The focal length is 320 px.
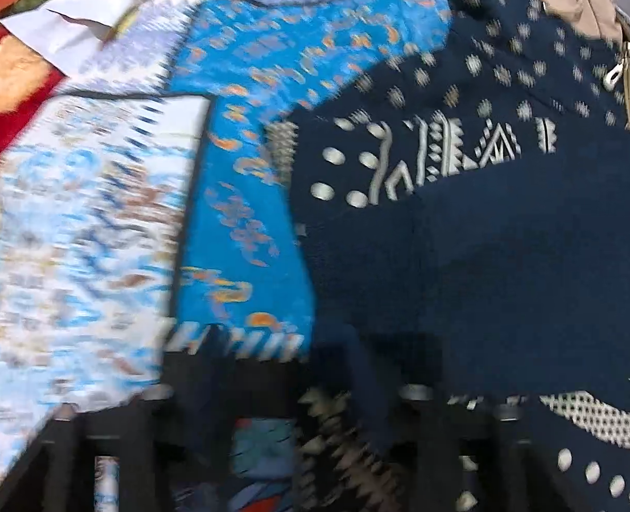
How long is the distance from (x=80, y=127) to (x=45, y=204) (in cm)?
5.4

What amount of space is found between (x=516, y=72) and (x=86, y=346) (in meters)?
0.266

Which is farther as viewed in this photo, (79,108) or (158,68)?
(158,68)

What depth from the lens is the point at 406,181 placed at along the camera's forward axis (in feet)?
0.458

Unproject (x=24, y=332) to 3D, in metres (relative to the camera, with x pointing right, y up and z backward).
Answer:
(-0.116, -0.032, -0.084)

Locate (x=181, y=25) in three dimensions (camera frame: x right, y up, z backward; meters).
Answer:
(-0.096, 0.175, -0.176)

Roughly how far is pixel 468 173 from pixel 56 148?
0.208 m

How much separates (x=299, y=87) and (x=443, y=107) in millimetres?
85

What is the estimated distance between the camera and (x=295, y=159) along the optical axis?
5.95 inches

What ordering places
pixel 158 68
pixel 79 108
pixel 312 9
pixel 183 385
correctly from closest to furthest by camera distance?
pixel 183 385 < pixel 79 108 < pixel 158 68 < pixel 312 9

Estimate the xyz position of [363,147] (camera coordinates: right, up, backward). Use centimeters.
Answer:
(2.5, 5.3, -14.7)

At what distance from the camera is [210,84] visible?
0.164 metres

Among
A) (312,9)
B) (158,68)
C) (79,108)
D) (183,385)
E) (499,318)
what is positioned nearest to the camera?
(183,385)

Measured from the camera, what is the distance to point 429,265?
0.126 meters

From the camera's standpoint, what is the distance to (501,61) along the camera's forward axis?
0.146 m

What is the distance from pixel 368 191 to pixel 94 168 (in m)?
0.130

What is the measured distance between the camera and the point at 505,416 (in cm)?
6.6

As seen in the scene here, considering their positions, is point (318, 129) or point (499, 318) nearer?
point (499, 318)

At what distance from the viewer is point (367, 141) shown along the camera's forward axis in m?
0.148

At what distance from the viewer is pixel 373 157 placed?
0.145 meters

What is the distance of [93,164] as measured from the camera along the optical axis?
12.0 centimetres

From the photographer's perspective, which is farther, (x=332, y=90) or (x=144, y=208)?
(x=332, y=90)

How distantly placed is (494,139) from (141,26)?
0.898 feet
